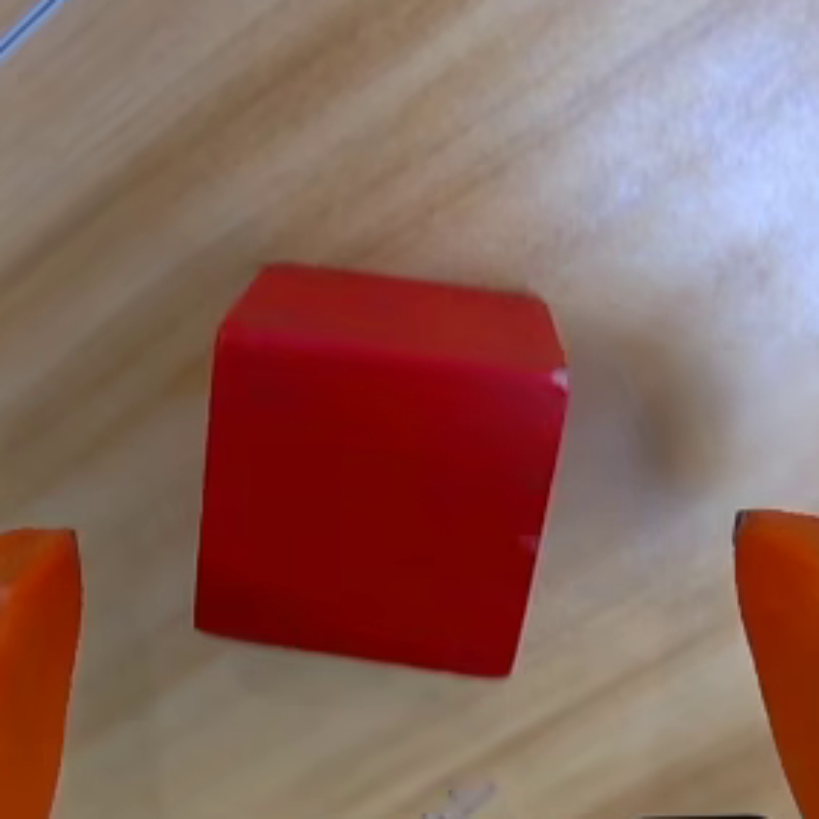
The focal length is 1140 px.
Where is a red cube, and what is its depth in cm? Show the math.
Location: (377, 464)
Edges: (206, 439), (551, 494)
Size in pixels = √((551 - 206)² + (494 - 439)²) = 349 px
Real size ≈ 4.0 cm
Depth = focal length · real size / size in pixels = 1140 · 4.0 / 349 = 13.1 cm
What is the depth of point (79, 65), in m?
0.155
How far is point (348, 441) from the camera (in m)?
0.130
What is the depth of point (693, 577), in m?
0.177
